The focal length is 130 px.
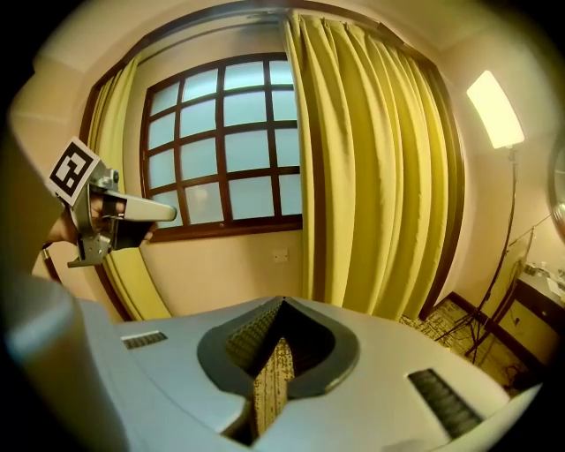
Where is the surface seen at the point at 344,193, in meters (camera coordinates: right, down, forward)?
(0.261, -0.141, 0.521)

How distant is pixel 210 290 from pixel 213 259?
256 millimetres

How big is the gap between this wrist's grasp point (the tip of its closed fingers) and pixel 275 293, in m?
0.80

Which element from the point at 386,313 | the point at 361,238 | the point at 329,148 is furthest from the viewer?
the point at 386,313

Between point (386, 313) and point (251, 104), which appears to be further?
point (386, 313)

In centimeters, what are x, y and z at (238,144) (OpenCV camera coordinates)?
(-22.7, -43.1, 60.9)

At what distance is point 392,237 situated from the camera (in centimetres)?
61.1

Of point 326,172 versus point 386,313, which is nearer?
point 326,172

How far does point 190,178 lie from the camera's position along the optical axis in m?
0.63

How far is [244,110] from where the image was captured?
561 millimetres

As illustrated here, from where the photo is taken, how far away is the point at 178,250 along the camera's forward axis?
0.71m

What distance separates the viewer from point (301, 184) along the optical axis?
0.53 meters

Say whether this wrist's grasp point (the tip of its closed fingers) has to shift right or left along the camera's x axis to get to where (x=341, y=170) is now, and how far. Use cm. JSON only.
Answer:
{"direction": "right", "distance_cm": 24.8}

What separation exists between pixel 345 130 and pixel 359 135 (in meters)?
0.09

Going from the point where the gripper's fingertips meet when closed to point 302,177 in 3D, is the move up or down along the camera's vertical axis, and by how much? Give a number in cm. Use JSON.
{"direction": "up", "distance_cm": 25.4}

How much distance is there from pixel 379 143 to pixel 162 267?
57.85 inches

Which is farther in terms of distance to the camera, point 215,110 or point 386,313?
point 386,313

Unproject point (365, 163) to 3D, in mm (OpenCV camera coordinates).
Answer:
(378, -292, 522)

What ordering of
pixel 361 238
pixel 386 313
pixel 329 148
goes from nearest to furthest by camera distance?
1. pixel 329 148
2. pixel 361 238
3. pixel 386 313

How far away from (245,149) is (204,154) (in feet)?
0.76

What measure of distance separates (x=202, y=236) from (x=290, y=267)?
0.54 m

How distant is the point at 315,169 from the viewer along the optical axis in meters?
0.53

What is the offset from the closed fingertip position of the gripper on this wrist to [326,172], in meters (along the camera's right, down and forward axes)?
(0.185, -0.276, 0.400)

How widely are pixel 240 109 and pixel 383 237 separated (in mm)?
992

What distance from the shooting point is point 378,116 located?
43.8 centimetres

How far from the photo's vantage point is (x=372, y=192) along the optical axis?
551 mm

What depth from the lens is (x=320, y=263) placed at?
2.056 ft
